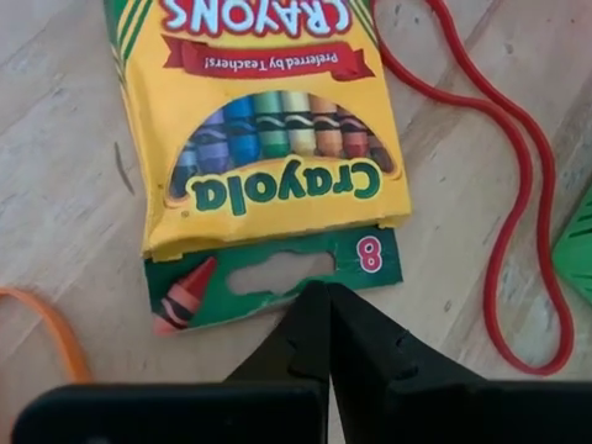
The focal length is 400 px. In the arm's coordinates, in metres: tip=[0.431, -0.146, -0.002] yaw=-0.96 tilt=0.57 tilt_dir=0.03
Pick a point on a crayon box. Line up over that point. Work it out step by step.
Crayon box: pixel (260, 117)
Where the gripper would land: (326, 295)
Gap right in the picture ≈ -0.023 m
Gap up in the picture ≈ 0.043 m
Picture right, in the arm's axes = (cos(yaw), sin(yaw)) = (cos(-0.96), sin(-0.96)) = (0.574, -0.819)
Picture up, in the arm's axes = (-sin(yaw), cos(yaw)) = (0.819, 0.574)
Move = gap right · picture right + gap up · picture up = -0.023 · (0.574, -0.819) + 0.043 · (0.819, 0.574) = (0.022, 0.044) m
Target = tip + move = (0.431, -0.146) + (0.022, 0.044) = (0.453, -0.102) m
Distance to move = √(0.022² + 0.044²) = 0.049 m
Lined up already (within 0.02 m)? 0.049 ≥ 0.02, so no
